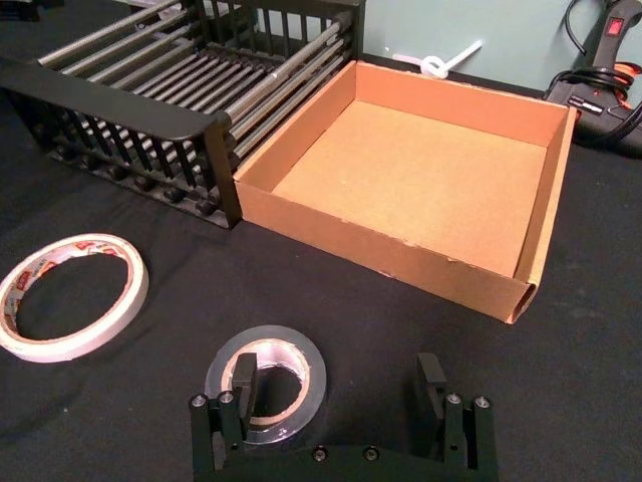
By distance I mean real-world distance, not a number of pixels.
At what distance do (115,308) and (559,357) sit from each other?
26.0 centimetres

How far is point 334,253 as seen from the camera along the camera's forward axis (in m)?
0.275

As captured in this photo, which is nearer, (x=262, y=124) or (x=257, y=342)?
(x=257, y=342)

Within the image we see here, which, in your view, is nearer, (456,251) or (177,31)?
(456,251)

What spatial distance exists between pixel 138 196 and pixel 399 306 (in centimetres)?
23.0

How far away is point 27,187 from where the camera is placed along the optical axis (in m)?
0.341

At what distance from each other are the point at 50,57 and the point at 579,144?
463mm

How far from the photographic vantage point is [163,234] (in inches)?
11.65

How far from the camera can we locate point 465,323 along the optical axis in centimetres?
23.6

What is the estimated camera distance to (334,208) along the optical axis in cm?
30.4

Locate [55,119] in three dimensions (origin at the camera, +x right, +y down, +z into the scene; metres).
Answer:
(-0.231, -0.110, 0.338)

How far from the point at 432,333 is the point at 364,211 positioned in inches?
4.30

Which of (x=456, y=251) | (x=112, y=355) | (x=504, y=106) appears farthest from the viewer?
(x=504, y=106)

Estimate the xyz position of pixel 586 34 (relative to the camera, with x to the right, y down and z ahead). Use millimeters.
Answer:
(240, -194, 357)

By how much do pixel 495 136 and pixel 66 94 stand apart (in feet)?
1.133

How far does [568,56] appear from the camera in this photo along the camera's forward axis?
0.378 meters

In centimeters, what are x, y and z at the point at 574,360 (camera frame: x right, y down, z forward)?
(14.0, 6.3, 21.8)

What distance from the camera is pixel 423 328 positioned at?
235 mm

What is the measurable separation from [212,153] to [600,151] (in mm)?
324

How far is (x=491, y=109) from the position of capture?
349 millimetres

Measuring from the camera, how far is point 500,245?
275 mm

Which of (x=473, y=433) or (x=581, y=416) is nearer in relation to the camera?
(x=473, y=433)

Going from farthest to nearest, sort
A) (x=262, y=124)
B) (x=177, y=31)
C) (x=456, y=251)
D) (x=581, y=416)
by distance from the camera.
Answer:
(x=177, y=31) → (x=262, y=124) → (x=456, y=251) → (x=581, y=416)
